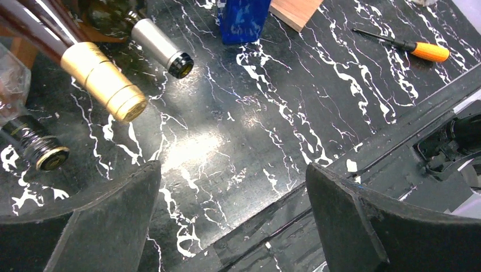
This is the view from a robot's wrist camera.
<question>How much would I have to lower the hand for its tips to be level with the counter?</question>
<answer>Approximately 17.7 cm</answer>
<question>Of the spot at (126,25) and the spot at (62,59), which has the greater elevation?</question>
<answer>The spot at (62,59)</answer>
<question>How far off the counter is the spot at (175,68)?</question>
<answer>Approximately 8.7 cm</answer>
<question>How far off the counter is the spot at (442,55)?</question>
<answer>Approximately 2.2 cm</answer>
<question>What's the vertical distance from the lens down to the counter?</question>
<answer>Approximately 32.2 cm</answer>
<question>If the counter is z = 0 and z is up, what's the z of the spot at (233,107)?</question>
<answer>Approximately 0.0 cm</answer>
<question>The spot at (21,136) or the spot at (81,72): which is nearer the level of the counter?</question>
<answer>The spot at (21,136)</answer>
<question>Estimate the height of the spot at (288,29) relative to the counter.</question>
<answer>Approximately 0.0 cm</answer>
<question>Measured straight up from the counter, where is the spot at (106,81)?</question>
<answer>Approximately 14.3 cm</answer>
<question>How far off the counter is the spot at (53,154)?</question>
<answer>Approximately 8.6 cm</answer>
